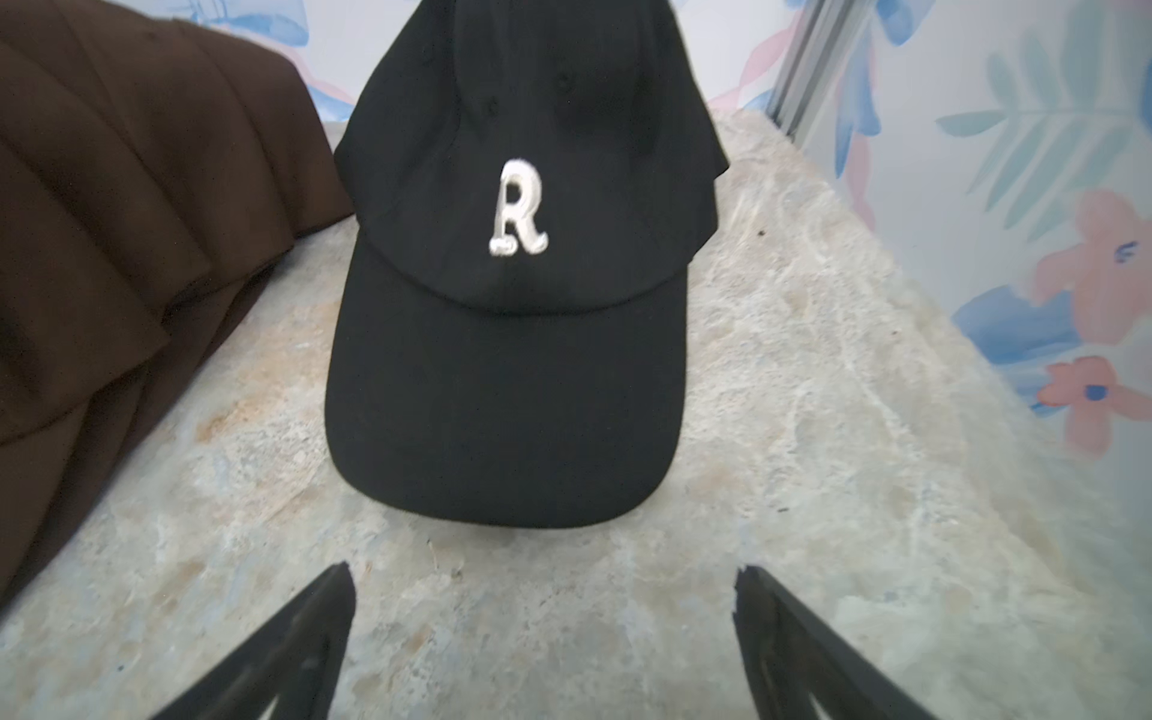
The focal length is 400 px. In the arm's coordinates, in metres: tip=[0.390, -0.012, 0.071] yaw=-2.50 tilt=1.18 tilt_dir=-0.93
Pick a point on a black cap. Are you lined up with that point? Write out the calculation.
Black cap: pixel (530, 156)
Where the gripper would land, going straight down: (549, 635)
Offset right in the picture ≈ -0.010 m
Offset up in the picture ≈ 0.132 m
Picture right, in the arm's axes = (cos(yaw), sin(yaw)) = (cos(-2.50), sin(-2.50)) = (-0.801, -0.598)
Picture up, in the arm's axes = (-sin(yaw), cos(yaw)) = (0.598, -0.801)
Move = offset right × picture right + offset up × picture up = -0.010 × (-0.801, -0.598) + 0.132 × (0.598, -0.801) = (0.087, -0.100) m
New position = tip + move = (0.390, -0.012) + (0.087, -0.100) = (0.477, -0.112) m
Distance to move = √(0.087² + (-0.100)²) = 0.133 m
Lined up (within 0.02 m)? 0.133 ≥ 0.02, so no
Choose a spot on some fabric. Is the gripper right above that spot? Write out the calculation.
Fabric: pixel (170, 171)
Where the gripper would land, going straight down: (549, 635)
Offset right in the picture ≈ -0.173 m
Offset up in the picture ≈ 0.153 m
Picture right, in the arm's axes = (cos(yaw), sin(yaw)) = (cos(-2.50), sin(-2.50)) = (-0.801, -0.598)
Picture up, in the arm's axes = (-sin(yaw), cos(yaw)) = (0.598, -0.801)
Move = offset right × picture right + offset up × picture up = -0.173 × (-0.801, -0.598) + 0.153 × (0.598, -0.801) = (0.230, -0.019) m
New position = tip + move = (0.390, -0.012) + (0.230, -0.019) = (0.620, -0.031) m
Distance to move = √(0.230² + (-0.019)²) = 0.231 m
Lined up (within 0.02 m)? 0.231 ≥ 0.02, so no
